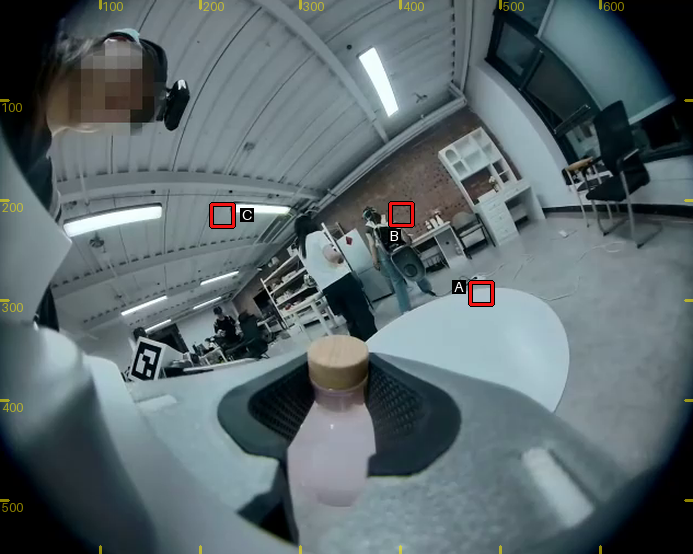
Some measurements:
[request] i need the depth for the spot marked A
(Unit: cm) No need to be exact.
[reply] 40
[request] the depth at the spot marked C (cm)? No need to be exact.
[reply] 248
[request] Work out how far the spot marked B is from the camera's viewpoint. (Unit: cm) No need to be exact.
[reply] 322
